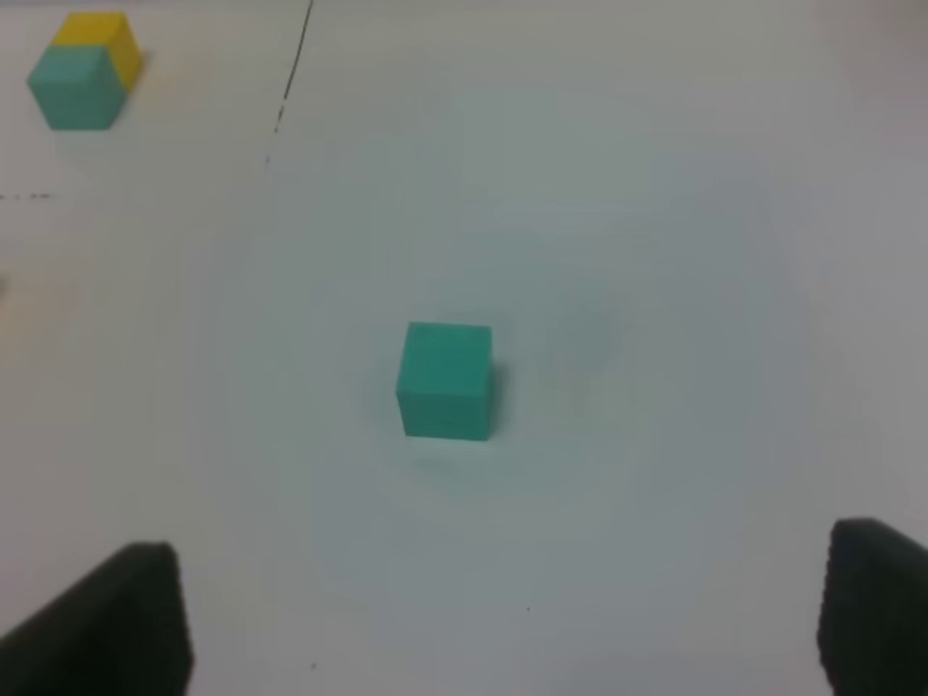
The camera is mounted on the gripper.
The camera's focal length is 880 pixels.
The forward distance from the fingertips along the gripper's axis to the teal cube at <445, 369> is 21.0 centimeters.
